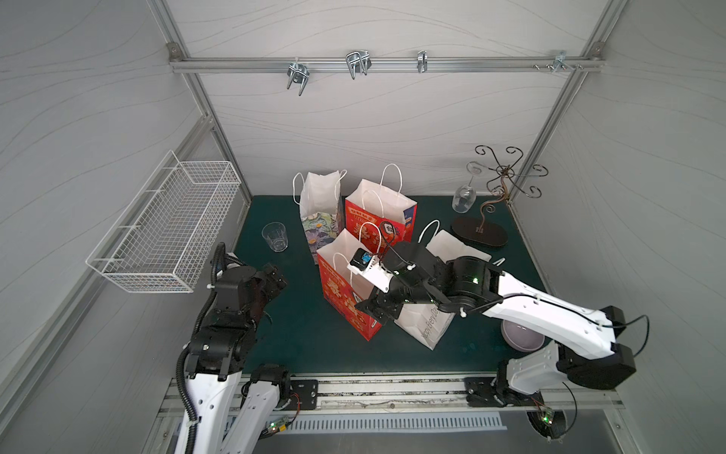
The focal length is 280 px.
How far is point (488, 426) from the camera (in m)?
0.711
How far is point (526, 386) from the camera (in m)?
0.601
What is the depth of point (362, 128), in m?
1.034
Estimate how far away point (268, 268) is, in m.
0.619
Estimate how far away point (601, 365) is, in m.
0.404
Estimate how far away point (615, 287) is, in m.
0.756
